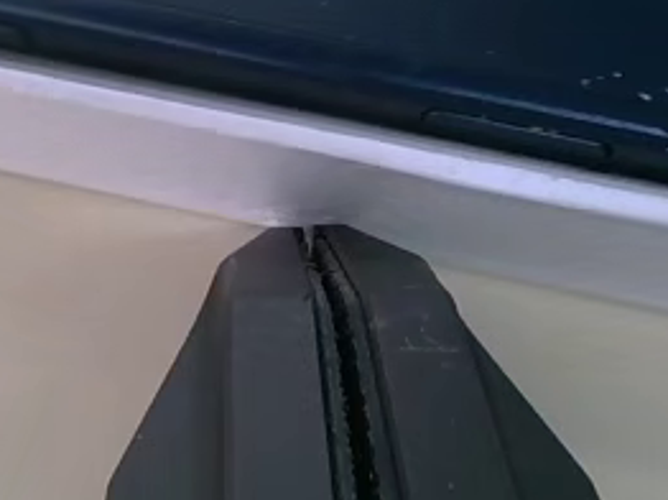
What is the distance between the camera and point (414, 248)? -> Approximately 100 mm.
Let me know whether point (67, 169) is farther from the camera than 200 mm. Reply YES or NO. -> NO.
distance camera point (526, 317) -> Approximately 104 mm.
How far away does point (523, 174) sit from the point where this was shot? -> Approximately 89 mm.
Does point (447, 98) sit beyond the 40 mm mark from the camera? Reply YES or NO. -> YES.
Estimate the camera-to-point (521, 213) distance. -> Approximately 91 mm.
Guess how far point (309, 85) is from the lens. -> Approximately 89 mm.
